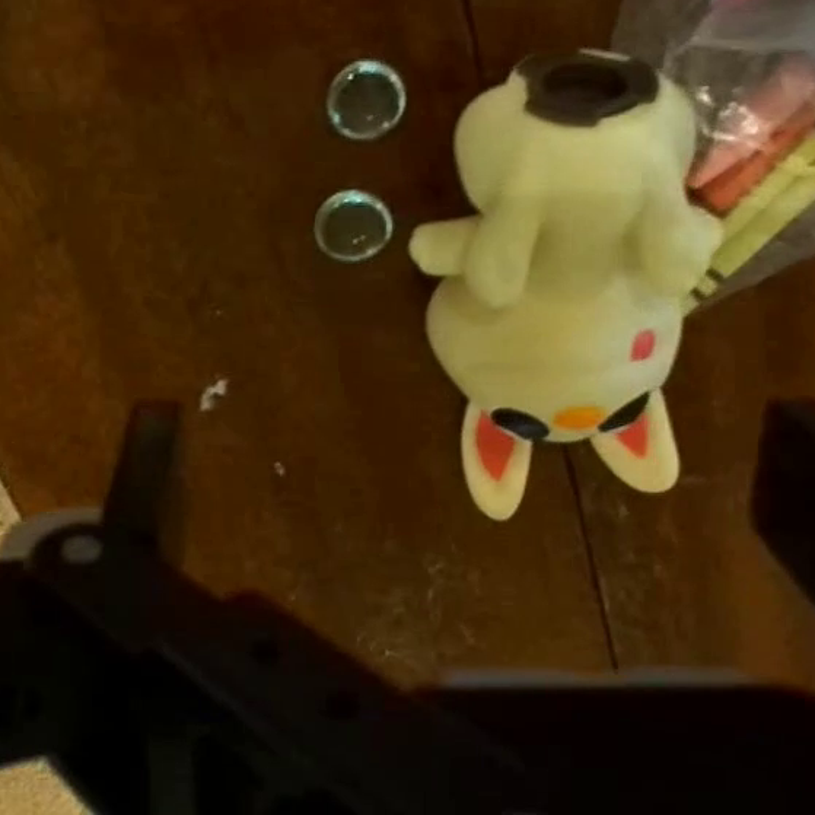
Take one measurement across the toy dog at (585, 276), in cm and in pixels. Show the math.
True size ≈ 6.6 cm
Edges: (427, 310), (713, 249)
Size in pixels = √((713 − 427)² + (310 − 249)²) = 292 px
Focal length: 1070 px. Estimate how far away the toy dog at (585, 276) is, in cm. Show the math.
Distance = focal length × true size ÷ size in pixels = 1070 × 6.6 ÷ 292 = 24.2 cm
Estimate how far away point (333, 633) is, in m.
0.330
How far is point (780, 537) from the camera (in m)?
0.154
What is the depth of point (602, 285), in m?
0.233
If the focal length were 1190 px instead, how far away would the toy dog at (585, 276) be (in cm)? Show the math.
Distance = focal length × true size ÷ size in pixels = 1190 × 6.6 ÷ 292 = 26.9 cm
